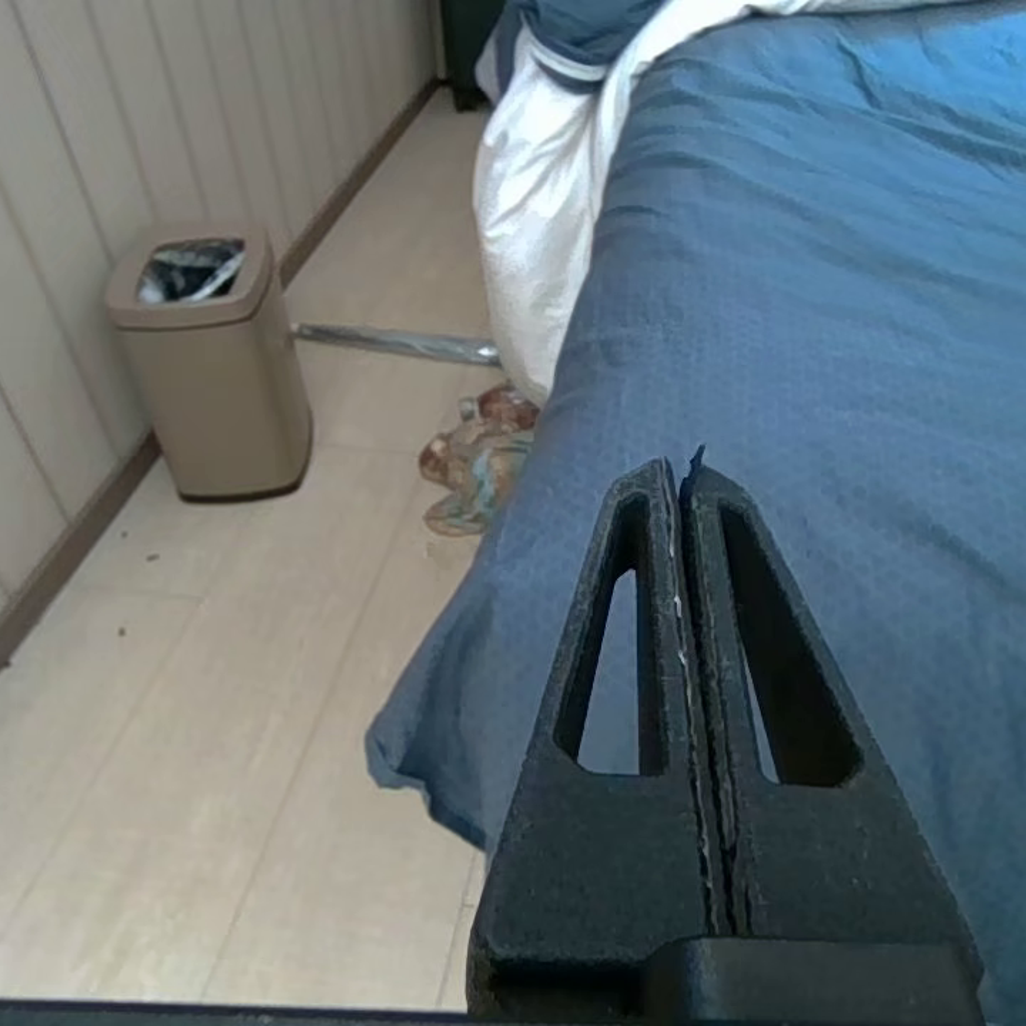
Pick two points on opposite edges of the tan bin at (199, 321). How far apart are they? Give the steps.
Physical size: about 32.0 cm
Opposite edges: (177, 225), (240, 498)
Size in the image = sqrt((240 - 177)^2 + (498 - 225)^2) = 280 px
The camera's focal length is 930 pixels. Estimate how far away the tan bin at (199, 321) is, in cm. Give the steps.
Distance from the camera = focal length * physical size / size in the image = 930 * 32.0 / 280 = 106.3 cm
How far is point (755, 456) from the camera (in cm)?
39.6
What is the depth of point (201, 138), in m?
1.17
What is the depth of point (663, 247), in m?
0.52
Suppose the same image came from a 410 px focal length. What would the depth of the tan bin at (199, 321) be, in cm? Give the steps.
Distance from the camera = focal length * physical size / size in the image = 410 * 32.0 / 280 = 46.9 cm
